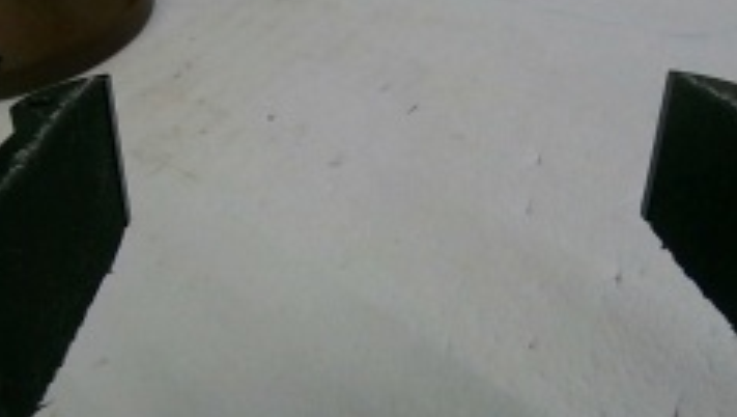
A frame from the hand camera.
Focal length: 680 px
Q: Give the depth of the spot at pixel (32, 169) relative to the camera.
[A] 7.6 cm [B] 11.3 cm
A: A
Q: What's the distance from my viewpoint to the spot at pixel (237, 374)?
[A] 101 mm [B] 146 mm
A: B
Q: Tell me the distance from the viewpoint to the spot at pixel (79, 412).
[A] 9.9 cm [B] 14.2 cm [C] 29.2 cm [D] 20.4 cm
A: B
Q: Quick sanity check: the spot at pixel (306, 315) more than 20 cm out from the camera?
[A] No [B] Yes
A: A
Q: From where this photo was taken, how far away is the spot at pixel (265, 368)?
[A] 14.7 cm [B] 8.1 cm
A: A
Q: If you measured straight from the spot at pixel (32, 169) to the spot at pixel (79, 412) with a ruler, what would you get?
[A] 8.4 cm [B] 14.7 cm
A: A
